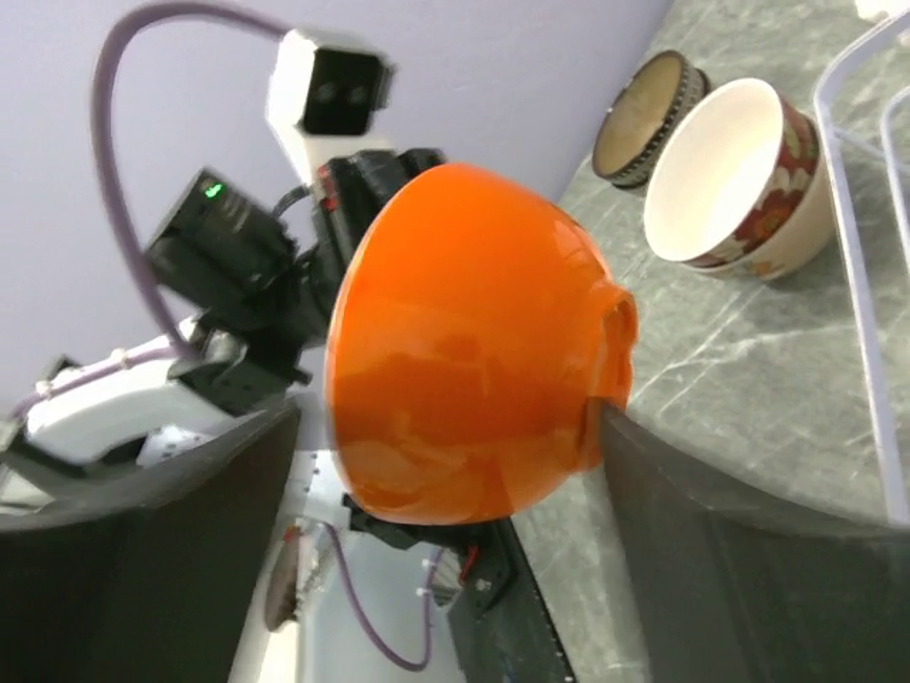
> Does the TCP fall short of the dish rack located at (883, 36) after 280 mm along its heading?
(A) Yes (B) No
B
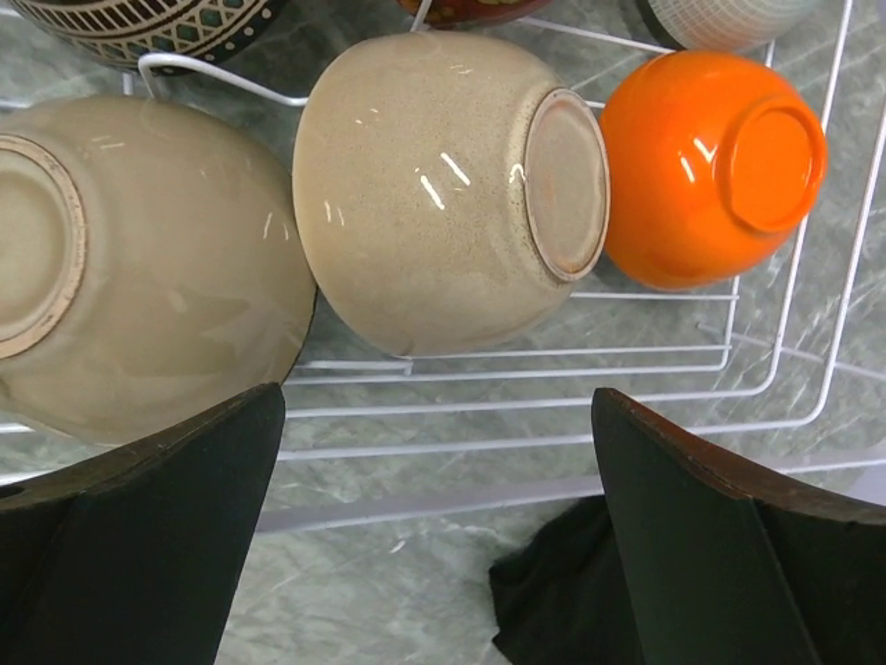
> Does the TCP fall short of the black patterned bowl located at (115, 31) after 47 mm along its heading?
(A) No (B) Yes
B
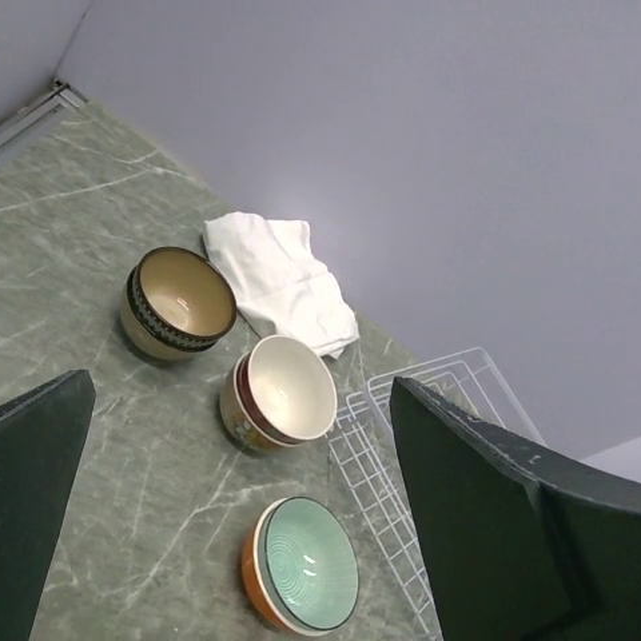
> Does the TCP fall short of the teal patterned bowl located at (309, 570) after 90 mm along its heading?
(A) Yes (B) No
B
